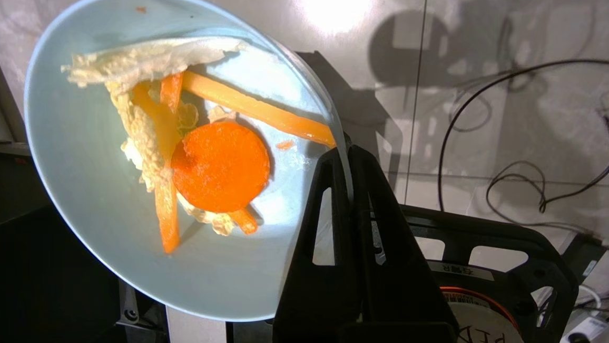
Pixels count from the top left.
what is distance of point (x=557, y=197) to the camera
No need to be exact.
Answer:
roughly 71 centimetres
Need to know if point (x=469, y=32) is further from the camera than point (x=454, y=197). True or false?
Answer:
false
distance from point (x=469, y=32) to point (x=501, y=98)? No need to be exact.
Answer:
roughly 14 centimetres
